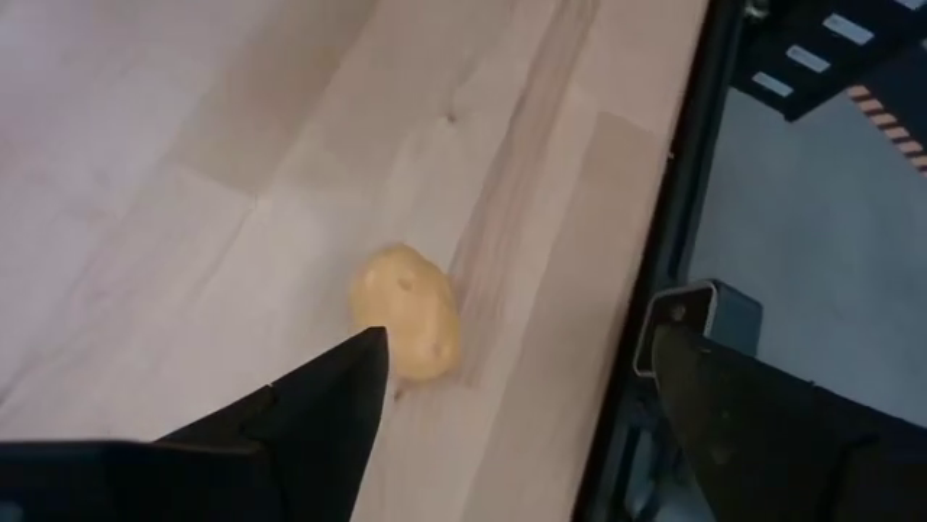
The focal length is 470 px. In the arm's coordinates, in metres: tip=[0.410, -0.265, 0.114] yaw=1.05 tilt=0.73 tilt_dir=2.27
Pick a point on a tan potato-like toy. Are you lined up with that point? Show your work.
Tan potato-like toy: at (400, 289)
Spot straight below the gripper: (426, 382)
Offset right in the picture ≈ -0.015 m
Offset up in the picture ≈ 0.034 m
Picture right, in the arm's axes = (cos(yaw), sin(yaw)) = (cos(1.05), sin(1.05)) = (0.498, 0.867)
Picture up, in the arm's axes = (-sin(yaw), cos(yaw)) = (-0.867, 0.498)
Move = offset right × picture right + offset up × picture up = -0.015 × (0.498, 0.867) + 0.034 × (-0.867, 0.498) = (-0.037, 0.004) m
Target = tip + move = (0.410, -0.265) + (-0.037, 0.004) = (0.373, -0.261) m
Length of the move = √((-0.037)² + 0.004²) = 0.037 m
Lined up (within 0.02 m)? 0.037 ≥ 0.02, so no
